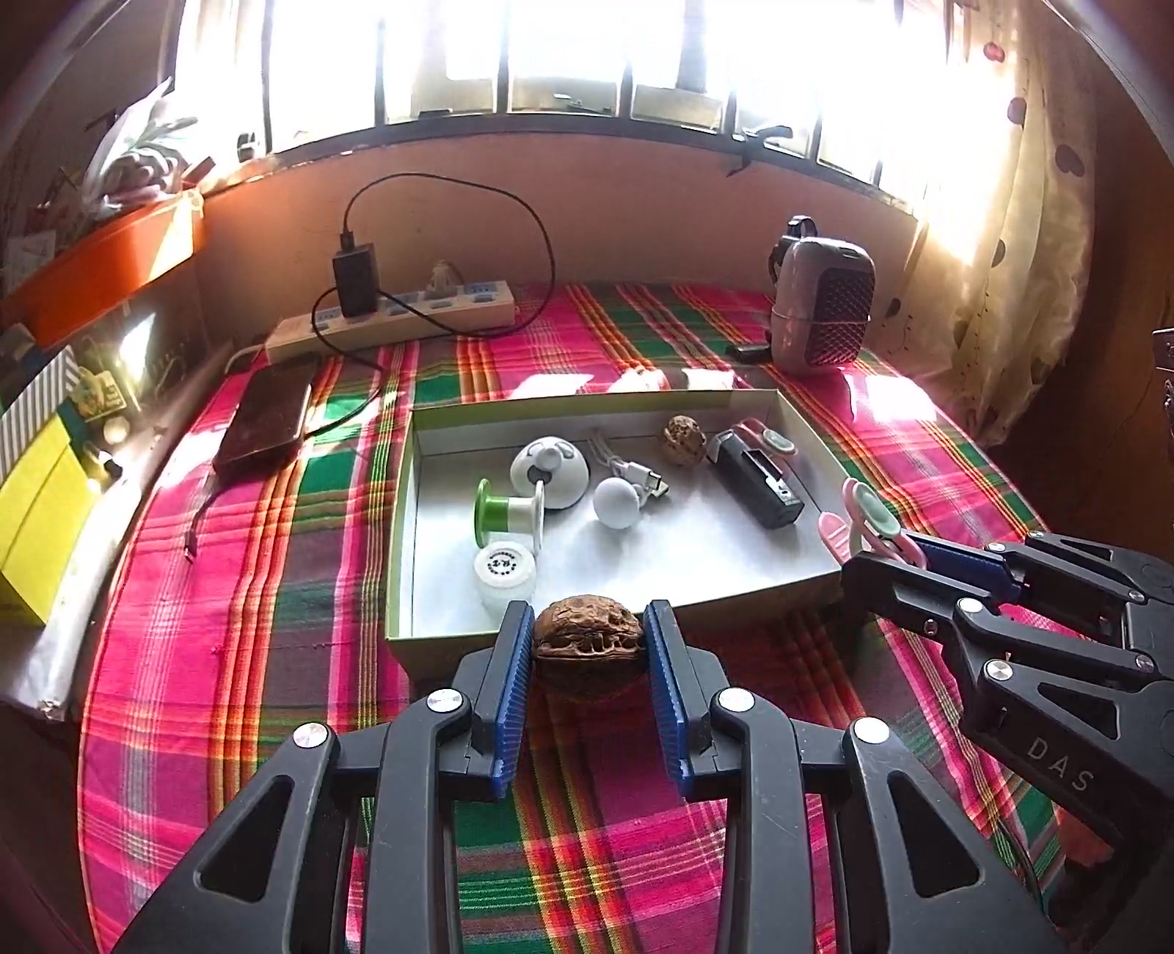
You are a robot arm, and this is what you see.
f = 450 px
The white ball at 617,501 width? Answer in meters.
0.023 m

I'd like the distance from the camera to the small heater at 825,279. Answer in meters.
0.307 m

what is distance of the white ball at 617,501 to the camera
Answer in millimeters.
223 mm

